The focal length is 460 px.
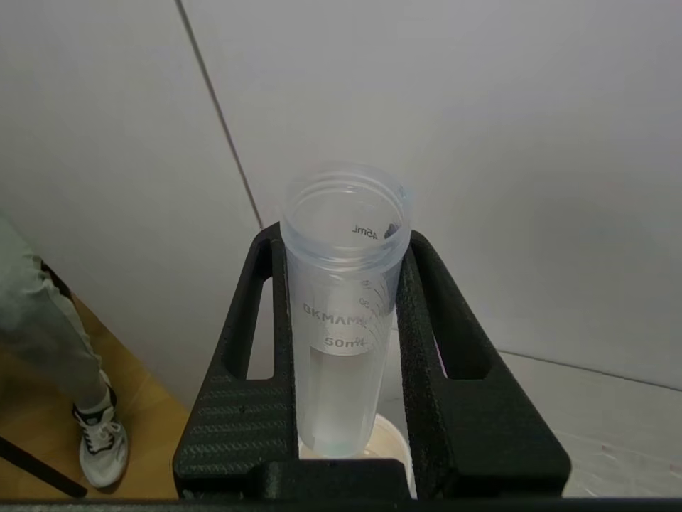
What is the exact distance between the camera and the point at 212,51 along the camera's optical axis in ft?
0.990

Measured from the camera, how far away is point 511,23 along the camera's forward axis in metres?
0.234

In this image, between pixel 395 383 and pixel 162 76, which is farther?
pixel 395 383

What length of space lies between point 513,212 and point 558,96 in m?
0.088

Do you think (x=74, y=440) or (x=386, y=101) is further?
(x=74, y=440)

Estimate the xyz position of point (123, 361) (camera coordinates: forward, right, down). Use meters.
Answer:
(1.385, -0.683, 0.332)

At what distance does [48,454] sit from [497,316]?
1342mm

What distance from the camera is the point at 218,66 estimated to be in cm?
31.0

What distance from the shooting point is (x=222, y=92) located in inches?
12.83

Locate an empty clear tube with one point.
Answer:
(341,313)

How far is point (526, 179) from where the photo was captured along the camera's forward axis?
300 mm

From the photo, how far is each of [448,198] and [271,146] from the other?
0.454 feet

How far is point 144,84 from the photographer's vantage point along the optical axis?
13.62 inches

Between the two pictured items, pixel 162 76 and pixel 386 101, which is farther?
pixel 162 76

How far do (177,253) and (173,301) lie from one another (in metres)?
0.136

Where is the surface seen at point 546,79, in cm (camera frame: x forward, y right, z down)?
(24.9, 10.8, -9.3)

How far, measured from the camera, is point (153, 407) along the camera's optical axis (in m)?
1.271

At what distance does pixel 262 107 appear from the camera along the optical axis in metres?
0.325
